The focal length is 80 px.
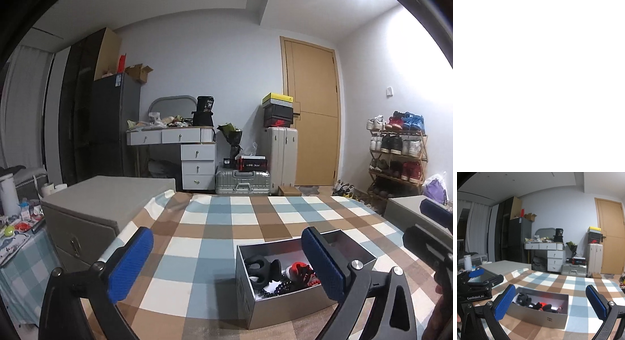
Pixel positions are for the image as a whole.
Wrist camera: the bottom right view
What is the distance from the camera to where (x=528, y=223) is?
89.38 inches

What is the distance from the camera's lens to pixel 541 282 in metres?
0.468

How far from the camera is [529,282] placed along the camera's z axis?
1.581ft

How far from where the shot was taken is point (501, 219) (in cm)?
242.9

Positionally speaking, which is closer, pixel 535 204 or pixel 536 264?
pixel 536 264

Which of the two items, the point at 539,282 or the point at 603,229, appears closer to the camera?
the point at 539,282

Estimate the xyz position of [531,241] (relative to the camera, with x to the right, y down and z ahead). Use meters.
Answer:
(-0.237, -0.349, 2.020)

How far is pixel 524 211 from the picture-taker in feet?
8.225

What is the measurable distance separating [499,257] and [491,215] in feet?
5.618

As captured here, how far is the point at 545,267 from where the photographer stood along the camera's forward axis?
2015 millimetres

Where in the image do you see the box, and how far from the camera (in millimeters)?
(543, 316), 162 millimeters

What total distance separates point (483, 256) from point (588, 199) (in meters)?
3.007

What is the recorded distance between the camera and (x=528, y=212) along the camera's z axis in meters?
2.456

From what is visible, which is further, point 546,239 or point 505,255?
point 505,255

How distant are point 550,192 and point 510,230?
170.0cm

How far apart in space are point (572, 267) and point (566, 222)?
49.60 inches

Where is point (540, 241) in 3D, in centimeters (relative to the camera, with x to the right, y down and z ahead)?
(-1.4, -34.9, 193.7)

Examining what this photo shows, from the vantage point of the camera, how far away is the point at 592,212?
1.680 meters
